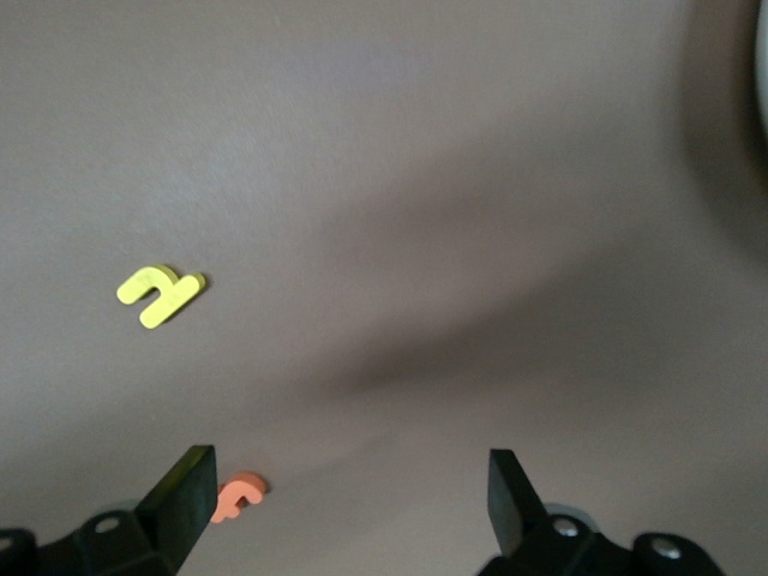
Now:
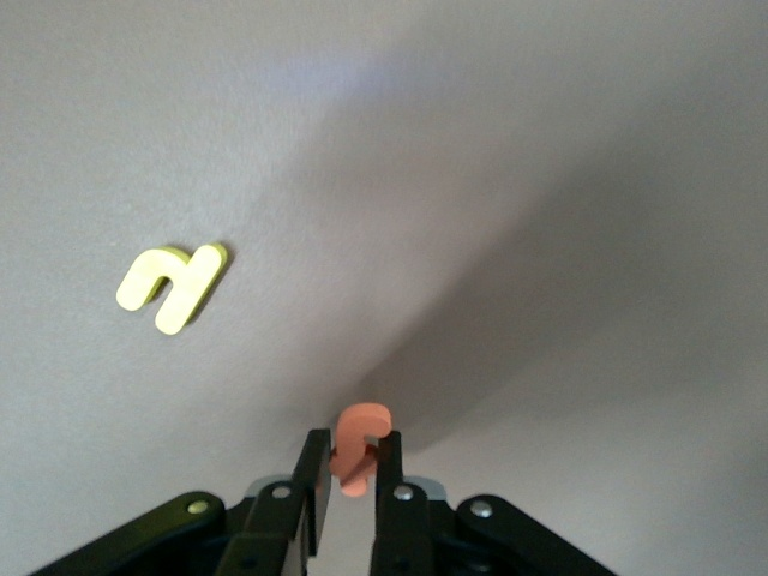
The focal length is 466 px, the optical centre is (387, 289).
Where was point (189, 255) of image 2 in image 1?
[177, 277]
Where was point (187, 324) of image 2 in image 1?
[162, 323]
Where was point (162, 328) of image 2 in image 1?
[143, 321]
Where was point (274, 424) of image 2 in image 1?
[206, 411]
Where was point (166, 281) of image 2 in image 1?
[155, 289]
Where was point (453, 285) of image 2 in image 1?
[361, 347]
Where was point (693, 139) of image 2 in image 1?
[553, 294]
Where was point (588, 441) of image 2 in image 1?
[433, 485]
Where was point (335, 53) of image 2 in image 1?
[319, 167]
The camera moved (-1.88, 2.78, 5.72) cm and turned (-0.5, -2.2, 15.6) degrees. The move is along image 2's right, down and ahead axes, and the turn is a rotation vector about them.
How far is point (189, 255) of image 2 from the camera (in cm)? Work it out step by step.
Same point in image 1: (177, 277)
Lens distortion: small
Corrected for the turn = (177, 277) rotated by (0.5, 2.2, -15.6) degrees = (202, 327)
Disparity in y = 327 - 255 = 72 px
Pixels from centre = 327 - 289 = 38 px
Depth = (focal length * move down - pixels from centre * move ahead) / disparity = (466 * 2.78 - 38 * 5.72) / 72 = (1295.48 - 217.36) / 72 = 1078.12 / 72 = 15.0 cm
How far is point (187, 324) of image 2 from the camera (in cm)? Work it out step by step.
Same point in image 1: (162, 323)
Lens distortion: small
Corrected for the turn = (162, 323) rotated by (0.5, 2.2, -15.6) degrees = (200, 374)
Disparity in y = 374 - 324 = 50 px
Pixels from centre = 374 - 289 = 85 px
Depth = (focal length * move down - pixels from centre * move ahead) / disparity = (466 * 2.78 - 85 * 5.72) / 50 = (1295.48 - 486.2) / 50 = 809.28 / 50 = 16.2 cm
